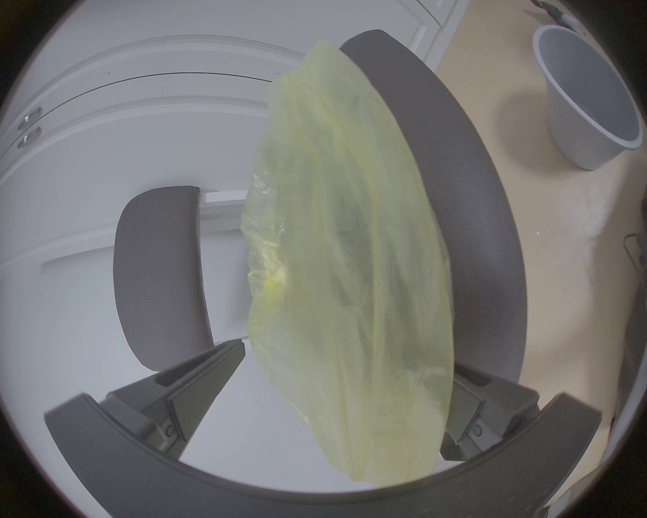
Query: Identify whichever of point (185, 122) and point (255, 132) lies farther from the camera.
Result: Point (255, 132).
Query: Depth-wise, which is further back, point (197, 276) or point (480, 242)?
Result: Point (197, 276).
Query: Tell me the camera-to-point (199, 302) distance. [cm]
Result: 28.7 cm.
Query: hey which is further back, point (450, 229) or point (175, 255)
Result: Point (175, 255).
